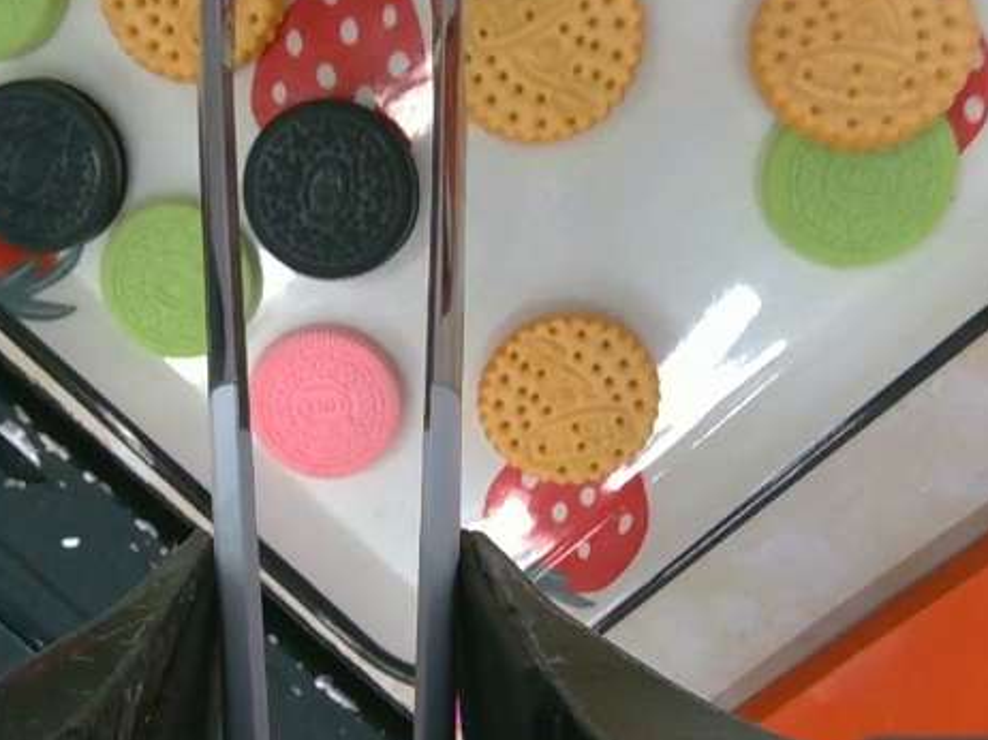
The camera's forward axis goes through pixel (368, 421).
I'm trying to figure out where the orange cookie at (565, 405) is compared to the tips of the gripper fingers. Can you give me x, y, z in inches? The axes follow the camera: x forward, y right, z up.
4.0, 2.2, 1.0
